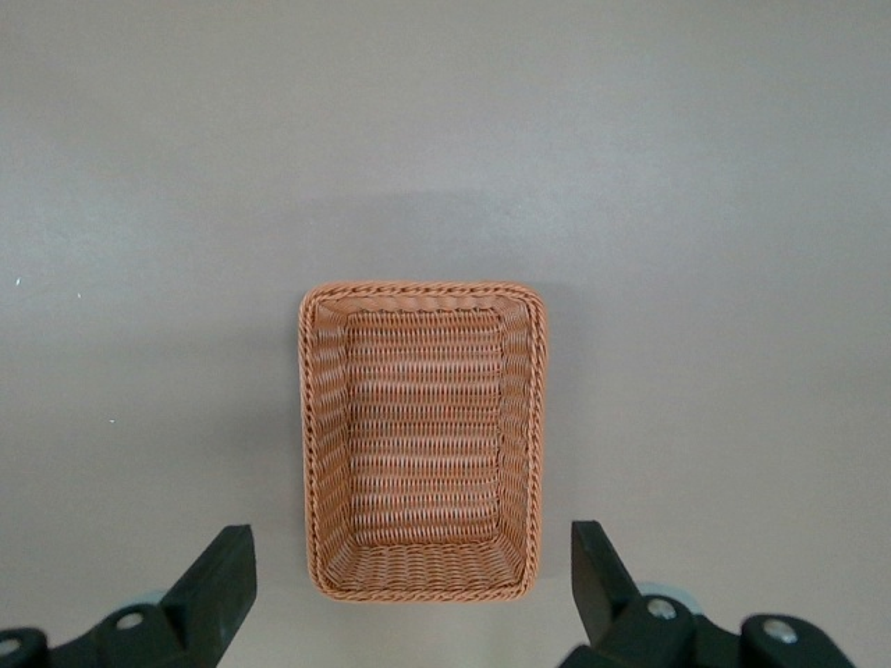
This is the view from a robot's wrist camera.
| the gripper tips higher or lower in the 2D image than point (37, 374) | lower |
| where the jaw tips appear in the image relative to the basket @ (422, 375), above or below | below |
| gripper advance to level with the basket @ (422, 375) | 42.8 centimeters |
